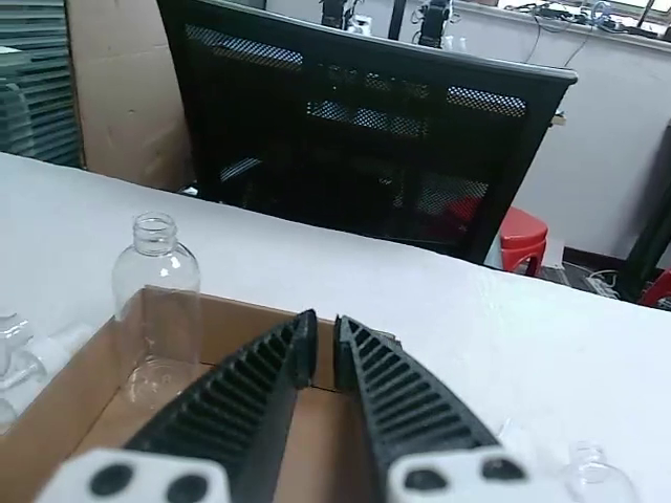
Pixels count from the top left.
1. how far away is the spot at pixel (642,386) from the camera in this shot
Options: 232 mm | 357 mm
357 mm
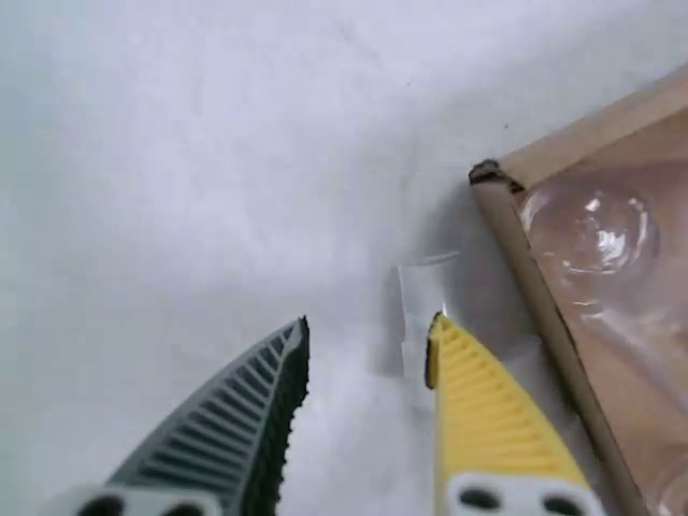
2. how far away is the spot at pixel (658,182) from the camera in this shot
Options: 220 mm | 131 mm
131 mm
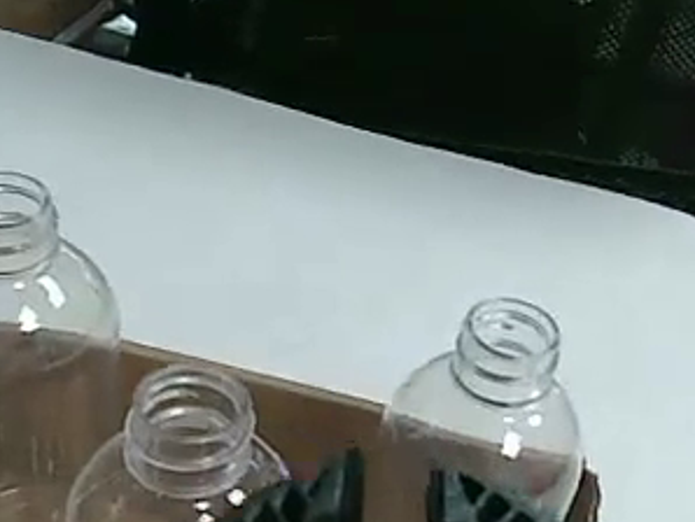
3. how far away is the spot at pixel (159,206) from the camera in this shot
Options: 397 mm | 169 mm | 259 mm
397 mm
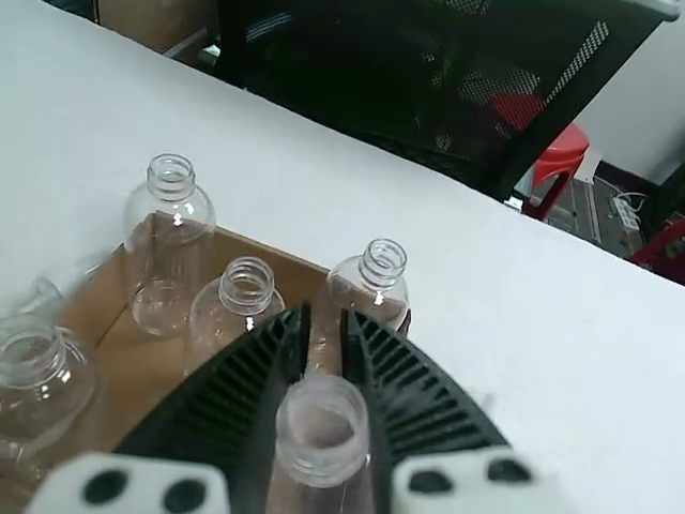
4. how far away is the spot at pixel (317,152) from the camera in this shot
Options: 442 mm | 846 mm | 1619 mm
442 mm
